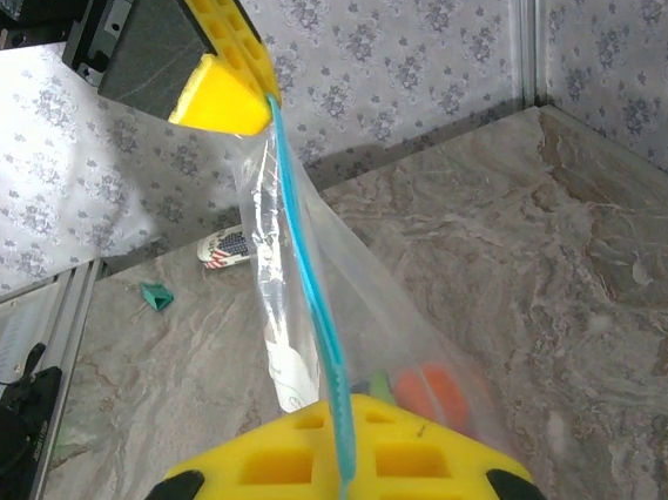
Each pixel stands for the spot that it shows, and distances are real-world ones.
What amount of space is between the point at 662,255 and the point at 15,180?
2.548 feet

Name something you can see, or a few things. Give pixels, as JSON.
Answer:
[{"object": "zipper", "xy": [309, 269]}]

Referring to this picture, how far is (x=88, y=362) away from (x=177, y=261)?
17.2cm

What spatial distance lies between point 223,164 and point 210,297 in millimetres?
216

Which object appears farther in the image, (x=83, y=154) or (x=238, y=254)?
(x=83, y=154)

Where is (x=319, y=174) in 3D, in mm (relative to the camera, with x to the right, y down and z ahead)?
(-22, -121, 730)

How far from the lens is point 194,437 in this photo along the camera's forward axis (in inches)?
17.07

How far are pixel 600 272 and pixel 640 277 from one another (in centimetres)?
3.3

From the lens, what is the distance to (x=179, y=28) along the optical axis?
6.68 inches

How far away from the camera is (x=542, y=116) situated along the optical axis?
25.49 inches

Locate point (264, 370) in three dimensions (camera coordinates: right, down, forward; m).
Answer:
(-0.070, 0.122, 0.467)

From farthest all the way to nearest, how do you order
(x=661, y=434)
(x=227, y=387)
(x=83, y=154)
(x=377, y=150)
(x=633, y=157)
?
(x=377, y=150) → (x=83, y=154) → (x=633, y=157) → (x=227, y=387) → (x=661, y=434)

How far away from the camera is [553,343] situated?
39.4cm

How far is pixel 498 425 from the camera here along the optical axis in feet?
1.18

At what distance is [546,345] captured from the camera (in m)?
0.40

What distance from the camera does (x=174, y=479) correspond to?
6.3cm

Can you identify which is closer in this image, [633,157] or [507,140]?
[633,157]

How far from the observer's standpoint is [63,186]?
64.4 centimetres
